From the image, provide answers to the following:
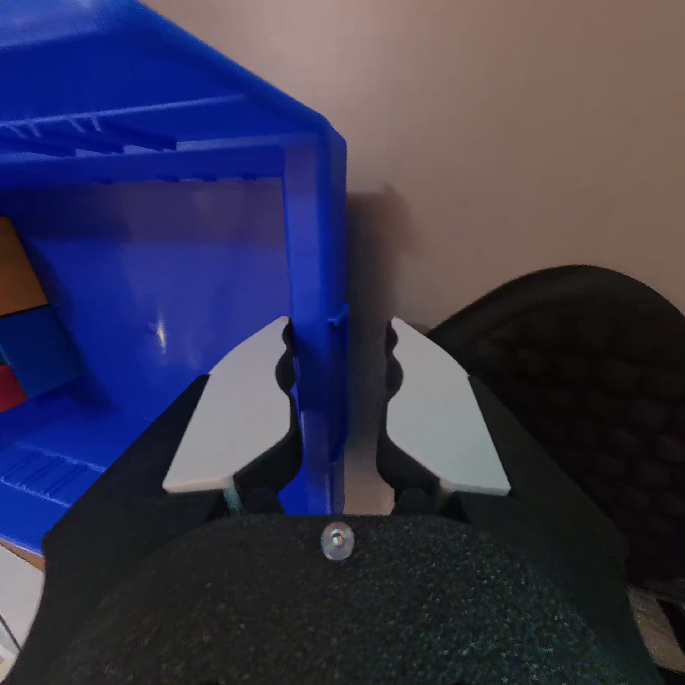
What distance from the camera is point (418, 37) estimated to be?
107 mm

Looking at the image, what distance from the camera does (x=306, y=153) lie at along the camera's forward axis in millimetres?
86

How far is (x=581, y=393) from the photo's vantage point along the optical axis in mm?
125

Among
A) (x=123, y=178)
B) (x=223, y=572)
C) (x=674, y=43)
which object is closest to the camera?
(x=223, y=572)

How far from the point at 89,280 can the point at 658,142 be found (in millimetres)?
308

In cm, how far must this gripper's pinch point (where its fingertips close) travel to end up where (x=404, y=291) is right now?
3.7

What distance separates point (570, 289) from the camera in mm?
116

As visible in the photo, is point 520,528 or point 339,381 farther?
point 339,381

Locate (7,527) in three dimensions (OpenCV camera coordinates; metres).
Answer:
(-0.208, 0.115, 0.178)

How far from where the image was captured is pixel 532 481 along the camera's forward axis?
63 millimetres

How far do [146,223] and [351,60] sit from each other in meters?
0.139

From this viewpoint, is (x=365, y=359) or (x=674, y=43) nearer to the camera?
(x=674, y=43)

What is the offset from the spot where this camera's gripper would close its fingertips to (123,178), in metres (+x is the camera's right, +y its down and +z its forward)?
(-0.115, -0.078, 0.009)

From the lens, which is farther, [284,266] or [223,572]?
[284,266]

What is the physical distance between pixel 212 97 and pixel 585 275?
140 millimetres

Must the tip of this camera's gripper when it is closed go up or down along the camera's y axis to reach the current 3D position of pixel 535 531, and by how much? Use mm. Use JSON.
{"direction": "down", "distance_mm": 45}

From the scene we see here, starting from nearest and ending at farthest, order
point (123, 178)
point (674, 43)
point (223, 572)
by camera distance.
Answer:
point (223, 572)
point (674, 43)
point (123, 178)

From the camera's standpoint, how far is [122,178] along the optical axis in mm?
152

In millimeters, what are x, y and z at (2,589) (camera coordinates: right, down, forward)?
(-546, 397, 461)

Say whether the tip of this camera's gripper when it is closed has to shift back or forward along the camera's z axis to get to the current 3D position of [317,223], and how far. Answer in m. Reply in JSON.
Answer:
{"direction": "back", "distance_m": 0.046}

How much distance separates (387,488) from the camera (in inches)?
8.28

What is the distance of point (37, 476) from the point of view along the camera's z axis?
0.207 meters

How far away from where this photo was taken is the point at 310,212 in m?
0.095

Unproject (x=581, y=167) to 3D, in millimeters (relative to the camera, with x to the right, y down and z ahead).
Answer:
(91, -67, 109)

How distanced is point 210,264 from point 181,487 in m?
0.142

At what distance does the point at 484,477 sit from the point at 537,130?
4.97 inches

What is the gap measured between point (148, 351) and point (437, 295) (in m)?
0.209
